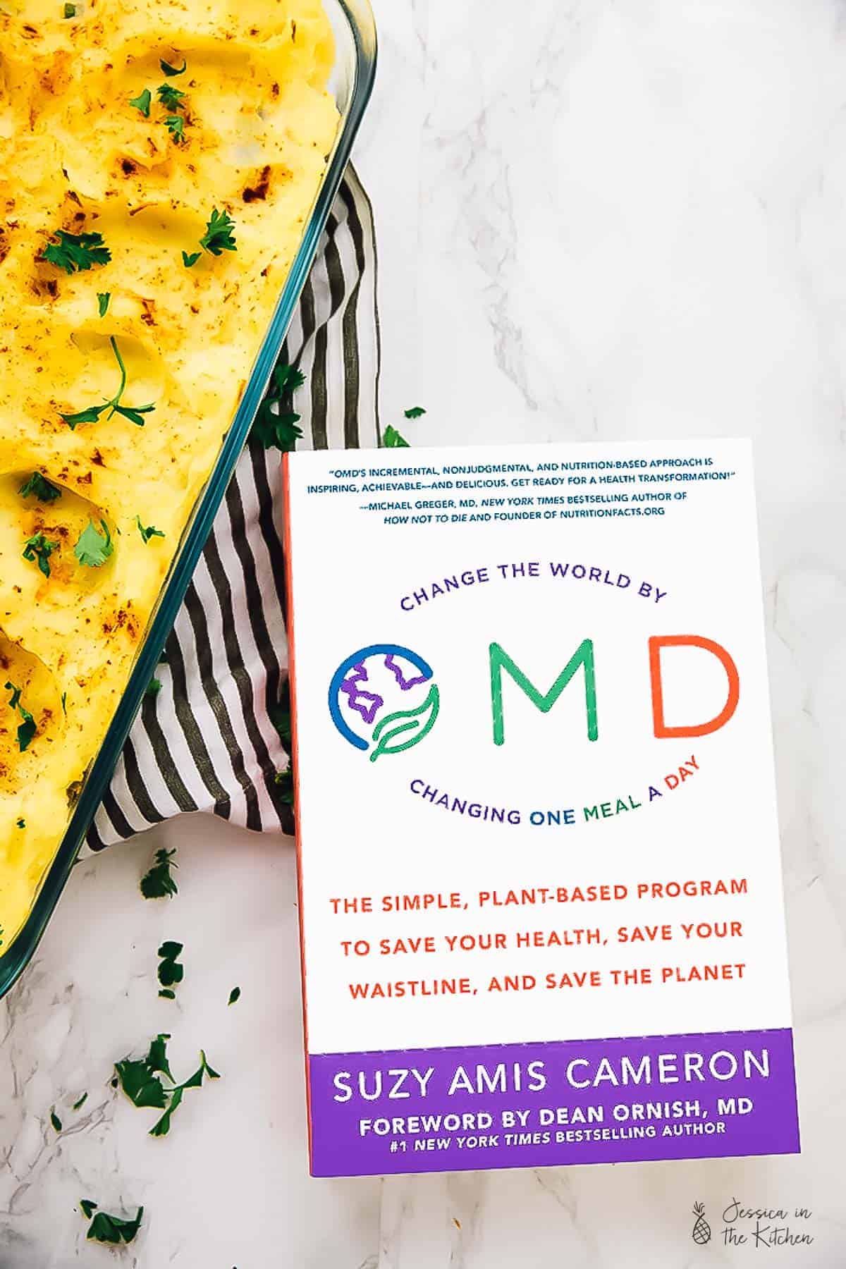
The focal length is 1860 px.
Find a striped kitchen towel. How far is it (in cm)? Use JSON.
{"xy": [245, 574], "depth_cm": 60.1}
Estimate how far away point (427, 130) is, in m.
0.64
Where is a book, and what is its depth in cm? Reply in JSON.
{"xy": [533, 810], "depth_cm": 54.2}
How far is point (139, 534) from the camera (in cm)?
54.1
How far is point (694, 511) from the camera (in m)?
0.55
